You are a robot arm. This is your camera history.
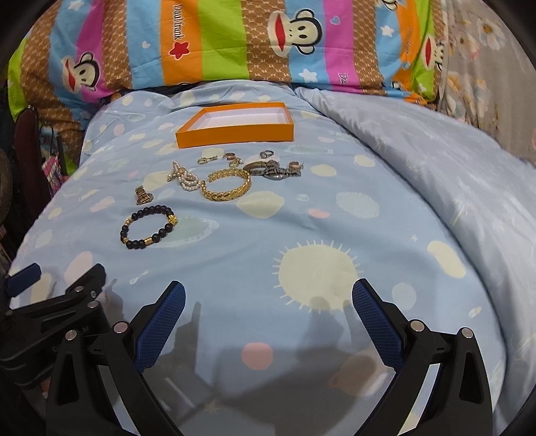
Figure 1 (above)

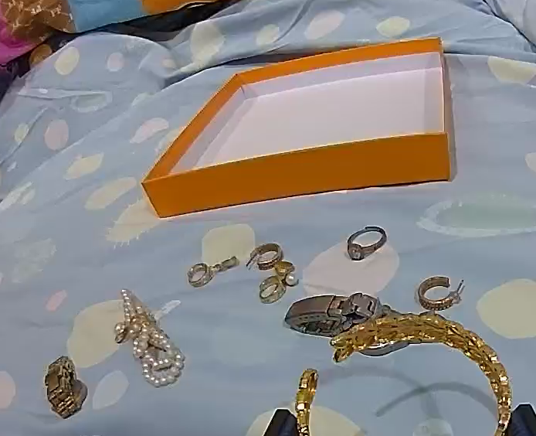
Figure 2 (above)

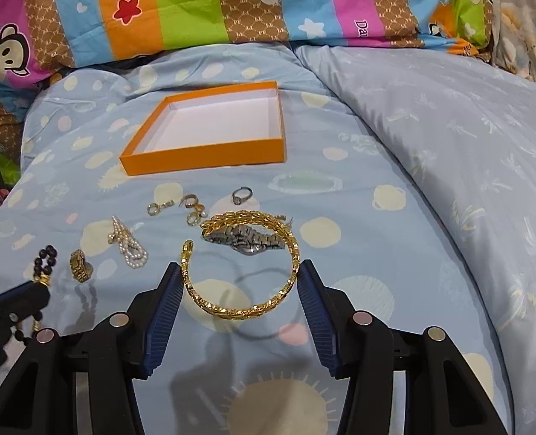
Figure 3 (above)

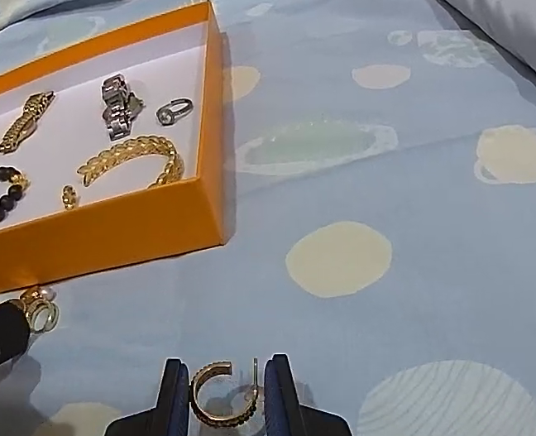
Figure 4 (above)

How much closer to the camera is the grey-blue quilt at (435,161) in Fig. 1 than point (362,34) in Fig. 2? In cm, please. 23
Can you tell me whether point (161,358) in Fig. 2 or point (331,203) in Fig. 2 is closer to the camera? point (161,358) in Fig. 2
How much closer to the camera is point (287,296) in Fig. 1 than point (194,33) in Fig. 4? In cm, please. 19
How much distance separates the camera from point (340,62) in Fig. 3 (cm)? 45
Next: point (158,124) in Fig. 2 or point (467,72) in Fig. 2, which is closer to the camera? point (467,72) in Fig. 2
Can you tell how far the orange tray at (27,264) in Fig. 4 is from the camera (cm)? 19
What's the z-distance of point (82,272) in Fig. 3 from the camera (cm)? 20
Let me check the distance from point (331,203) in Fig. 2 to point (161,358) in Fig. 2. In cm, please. 13
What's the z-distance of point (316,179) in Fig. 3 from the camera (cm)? 27
